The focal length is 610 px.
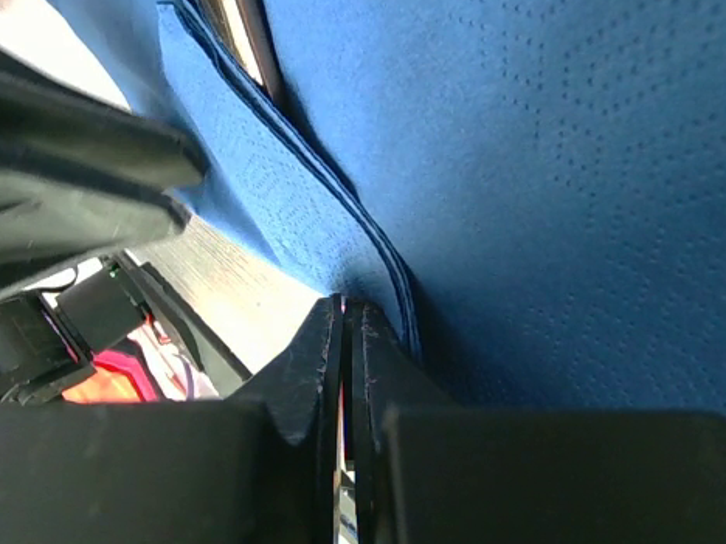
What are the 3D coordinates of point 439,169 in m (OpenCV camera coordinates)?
(0.012, -0.015, 0.091)

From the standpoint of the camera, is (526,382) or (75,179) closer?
(526,382)

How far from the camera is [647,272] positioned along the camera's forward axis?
72 mm

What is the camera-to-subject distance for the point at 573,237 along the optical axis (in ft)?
0.256

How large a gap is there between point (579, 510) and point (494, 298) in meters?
0.069

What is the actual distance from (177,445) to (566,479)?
0.069 ft

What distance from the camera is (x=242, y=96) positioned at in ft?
0.384

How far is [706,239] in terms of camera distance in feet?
0.208

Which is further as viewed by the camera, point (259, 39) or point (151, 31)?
point (151, 31)

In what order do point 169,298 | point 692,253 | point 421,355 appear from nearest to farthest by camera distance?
point 692,253 < point 421,355 < point 169,298

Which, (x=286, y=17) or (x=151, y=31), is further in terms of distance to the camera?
(x=151, y=31)

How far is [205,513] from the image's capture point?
32 mm

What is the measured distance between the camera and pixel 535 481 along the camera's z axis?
0.106ft

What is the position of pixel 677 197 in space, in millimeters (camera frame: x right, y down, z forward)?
(33, -8, 63)

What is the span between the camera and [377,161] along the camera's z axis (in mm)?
102

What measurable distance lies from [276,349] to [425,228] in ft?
0.586

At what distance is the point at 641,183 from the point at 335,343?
6.2 cm

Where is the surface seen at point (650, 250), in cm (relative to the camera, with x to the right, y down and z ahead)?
(3.3, -0.3, 7.0)

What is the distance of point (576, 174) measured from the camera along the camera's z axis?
0.071m

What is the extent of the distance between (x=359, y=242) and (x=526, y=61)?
6.0cm

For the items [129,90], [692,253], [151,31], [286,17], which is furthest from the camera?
[129,90]

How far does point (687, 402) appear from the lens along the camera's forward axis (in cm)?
8.1

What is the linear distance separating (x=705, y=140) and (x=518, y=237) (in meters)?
0.032
